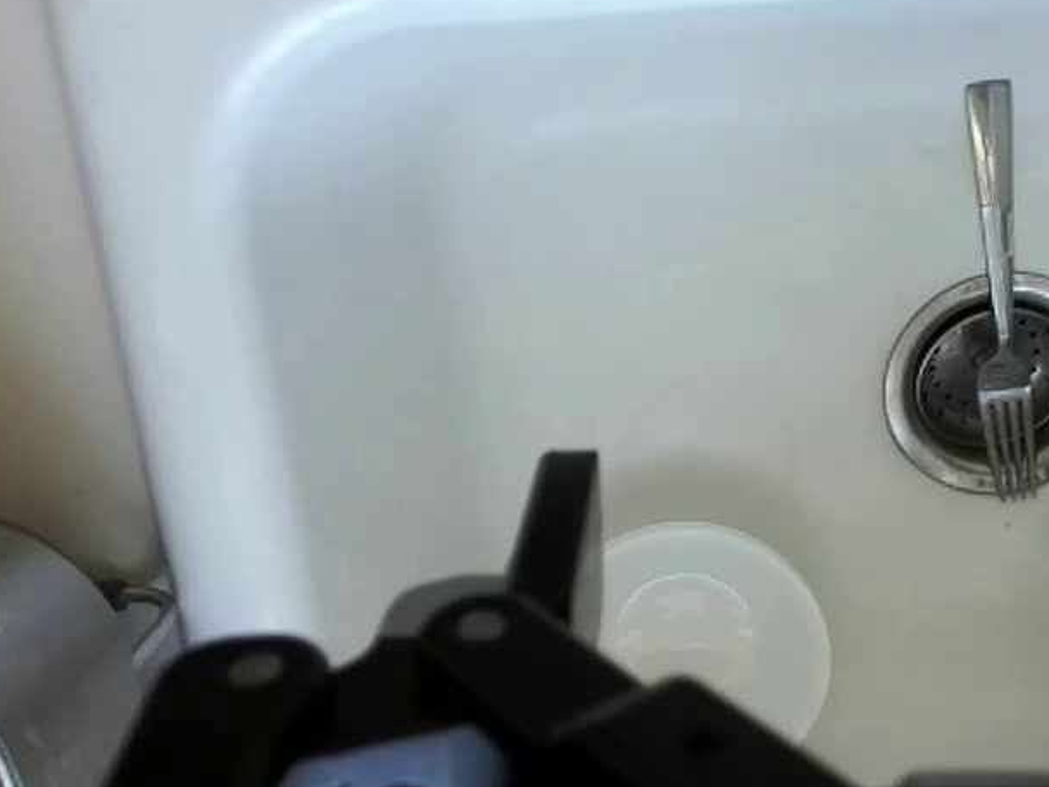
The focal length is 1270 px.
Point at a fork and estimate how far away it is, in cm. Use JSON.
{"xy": [1008, 370], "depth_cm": 58.9}
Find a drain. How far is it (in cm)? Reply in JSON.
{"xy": [946, 340], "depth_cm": 58.3}
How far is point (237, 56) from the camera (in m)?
0.367
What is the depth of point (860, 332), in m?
0.580
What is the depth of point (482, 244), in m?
0.559
